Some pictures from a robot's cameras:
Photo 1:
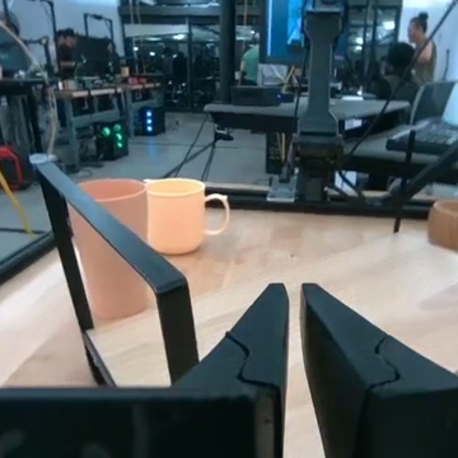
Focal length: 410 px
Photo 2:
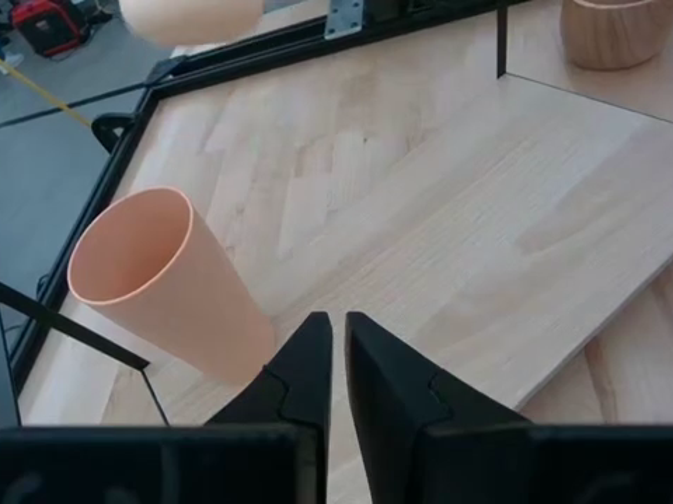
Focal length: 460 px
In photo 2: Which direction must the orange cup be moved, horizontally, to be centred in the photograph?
right

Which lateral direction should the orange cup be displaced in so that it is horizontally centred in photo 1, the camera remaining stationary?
right

